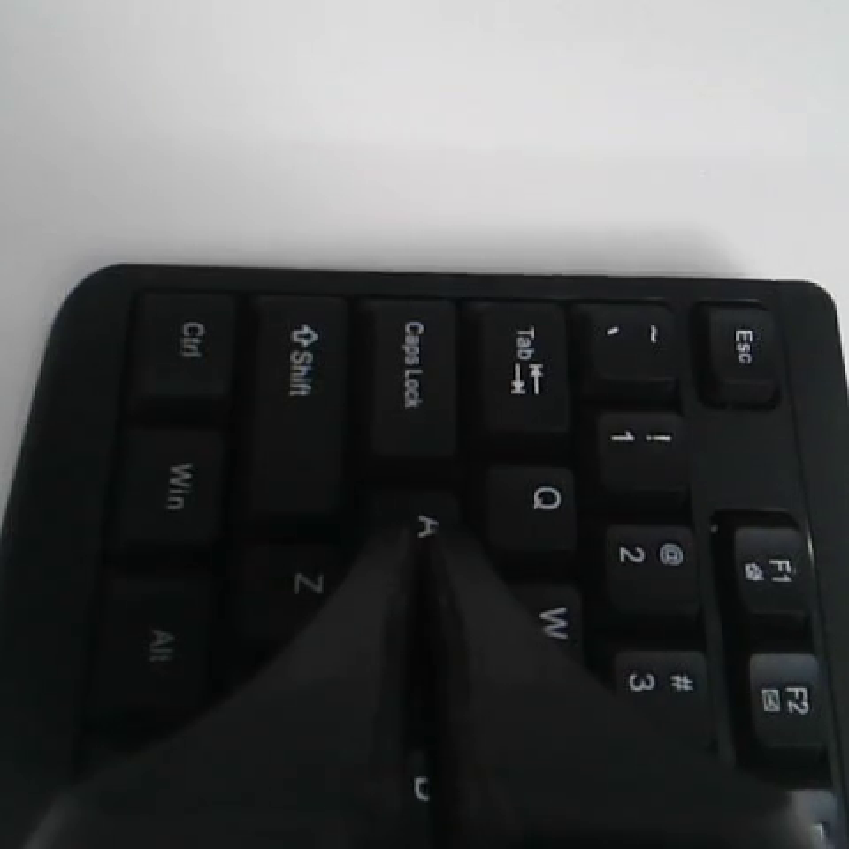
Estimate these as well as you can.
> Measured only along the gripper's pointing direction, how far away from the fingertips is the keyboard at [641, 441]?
Something like 31 mm.
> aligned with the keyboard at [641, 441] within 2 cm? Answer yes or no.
No
